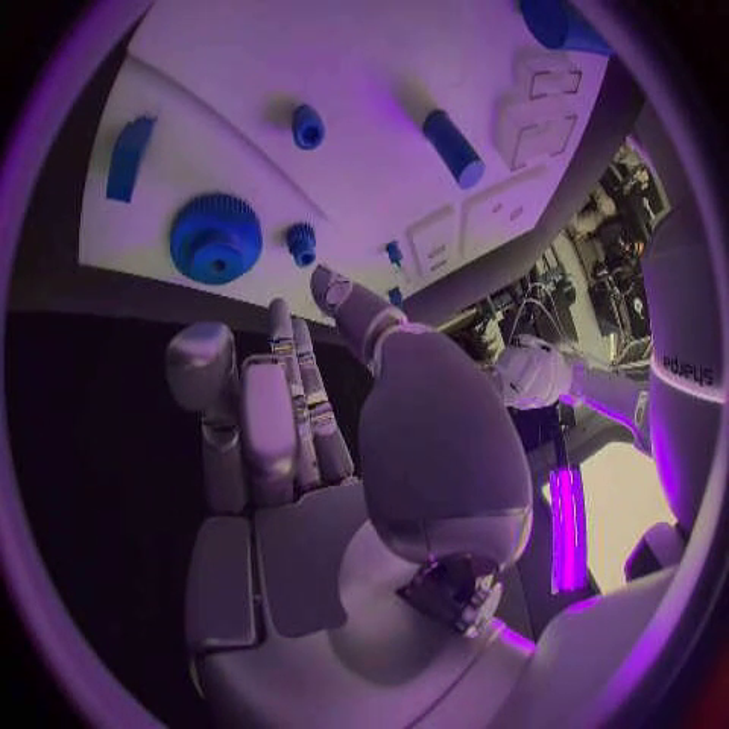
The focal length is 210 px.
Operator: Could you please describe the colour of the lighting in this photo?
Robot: The scene has a strong purple tint, with a bright purple glow towards the lower right.
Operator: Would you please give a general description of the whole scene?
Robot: A grey robotic hand with jointed fingers reaches towards a pale board that holds several blue parts, including toothed pieces and cylinders. Cluttered equipment is visible in the background on the right, and the view is framed by a round, dark-edged lens.
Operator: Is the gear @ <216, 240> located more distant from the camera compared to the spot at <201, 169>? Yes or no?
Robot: Yes.
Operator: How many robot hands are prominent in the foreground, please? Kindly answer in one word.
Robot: One
